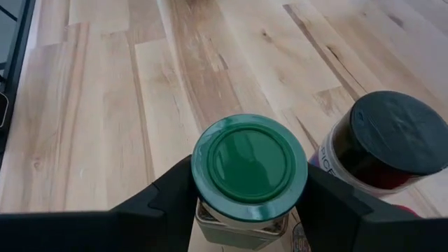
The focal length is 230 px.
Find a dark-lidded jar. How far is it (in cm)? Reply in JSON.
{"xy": [393, 136], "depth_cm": 10.1}
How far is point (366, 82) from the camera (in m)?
0.26
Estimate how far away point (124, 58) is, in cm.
28.9
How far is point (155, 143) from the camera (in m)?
0.23
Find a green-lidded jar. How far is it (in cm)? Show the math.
Location: (248, 168)
Opposite edges: (195, 182), (305, 182)
Size in the image = 305 - 195 = 110 px
True size: about 4.0 cm
Distance from the camera = focal length * true size / size in the image = 230 * 4.0 / 110 = 8.4 cm
